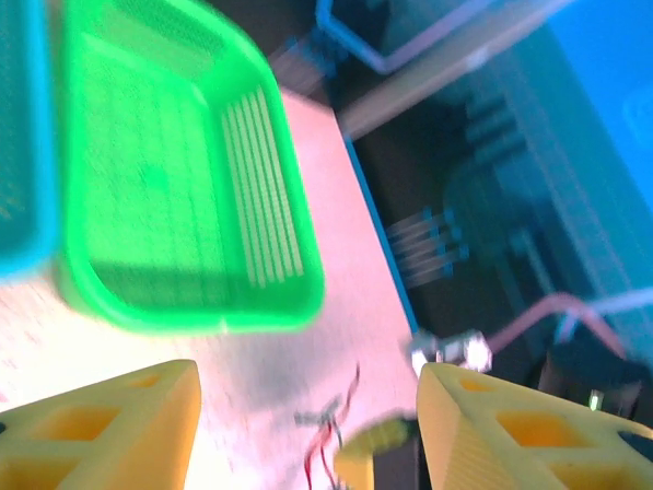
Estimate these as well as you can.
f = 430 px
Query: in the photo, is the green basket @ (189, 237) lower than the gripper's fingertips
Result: No.
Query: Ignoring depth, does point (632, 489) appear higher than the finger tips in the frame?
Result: No.
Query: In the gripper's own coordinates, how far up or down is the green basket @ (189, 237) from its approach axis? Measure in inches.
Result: Move the gripper 5.8 inches down.
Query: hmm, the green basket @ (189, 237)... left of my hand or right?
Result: It's left for the green basket.
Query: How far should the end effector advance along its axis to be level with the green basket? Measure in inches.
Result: Roughly 13.2 inches ahead of the tips.
